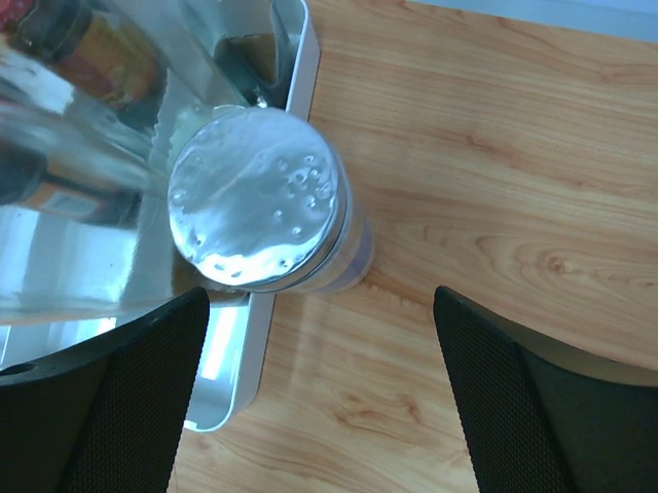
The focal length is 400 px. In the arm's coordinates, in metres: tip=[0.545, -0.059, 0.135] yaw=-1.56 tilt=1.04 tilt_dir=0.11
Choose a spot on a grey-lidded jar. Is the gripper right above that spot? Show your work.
Grey-lidded jar: pixel (258, 200)
Going straight down, the gripper lands at: (350, 304)
Offset right in the picture ~ -0.013 m
Offset up in the picture ~ 0.028 m
Picture right, in the arm's axes = (cos(yaw), sin(yaw)) = (cos(-1.56), sin(-1.56)) = (0.011, -1.000)
Picture up, in the arm's axes = (-sin(yaw), cos(yaw)) = (1.000, 0.011)
Move = offset right * picture right + offset up * picture up = -0.013 * (0.011, -1.000) + 0.028 * (1.000, 0.011) = (0.028, 0.013) m
Goal = tip + move = (0.545, -0.059) + (0.028, 0.013) = (0.573, -0.046) m
Distance to move = sqrt(0.028**2 + 0.013**2) = 0.031 m
Lined up (within 0.02 m)? 0.031 >= 0.02, so no
